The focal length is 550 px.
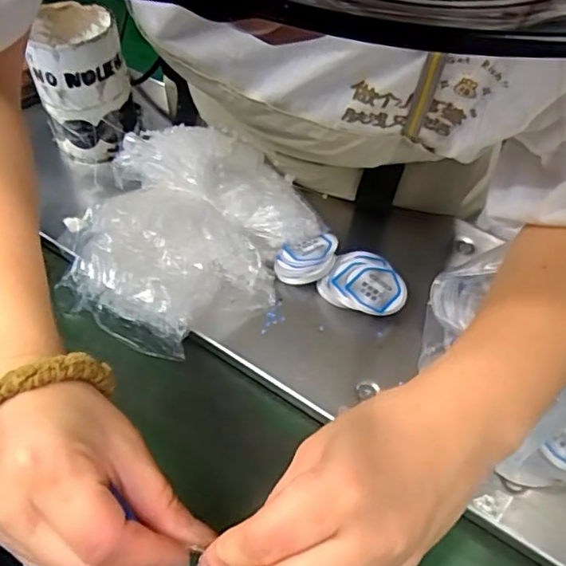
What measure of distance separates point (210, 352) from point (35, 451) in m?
0.240

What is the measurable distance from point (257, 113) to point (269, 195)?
0.144 meters

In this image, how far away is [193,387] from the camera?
419 millimetres

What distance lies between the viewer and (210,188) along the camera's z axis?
0.461 meters

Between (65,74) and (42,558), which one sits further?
(65,74)

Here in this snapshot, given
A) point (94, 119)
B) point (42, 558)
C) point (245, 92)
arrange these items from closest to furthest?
point (42, 558) → point (245, 92) → point (94, 119)

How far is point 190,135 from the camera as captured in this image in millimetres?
475

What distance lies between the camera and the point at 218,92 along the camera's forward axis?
0.324 metres

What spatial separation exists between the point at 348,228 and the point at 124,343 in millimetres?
232

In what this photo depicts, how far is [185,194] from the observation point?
1.473 ft

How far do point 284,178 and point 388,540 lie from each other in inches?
14.12

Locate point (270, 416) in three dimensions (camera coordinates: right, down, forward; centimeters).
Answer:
(-0.9, 9.9, 40.8)

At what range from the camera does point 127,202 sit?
434 millimetres

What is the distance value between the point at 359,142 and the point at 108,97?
286mm

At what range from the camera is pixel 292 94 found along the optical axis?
0.298 metres

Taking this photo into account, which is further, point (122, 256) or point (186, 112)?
point (186, 112)

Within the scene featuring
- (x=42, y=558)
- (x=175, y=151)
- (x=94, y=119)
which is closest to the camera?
(x=42, y=558)

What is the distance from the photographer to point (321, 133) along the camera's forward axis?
1.039 feet

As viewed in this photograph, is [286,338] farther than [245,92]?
Yes

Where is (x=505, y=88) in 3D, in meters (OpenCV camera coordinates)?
(0.100, -0.088, 0.249)

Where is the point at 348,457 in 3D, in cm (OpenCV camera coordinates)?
(2.2, 5.8, 18.3)

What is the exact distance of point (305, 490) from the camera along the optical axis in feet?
0.602

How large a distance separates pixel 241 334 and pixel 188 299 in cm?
5.6
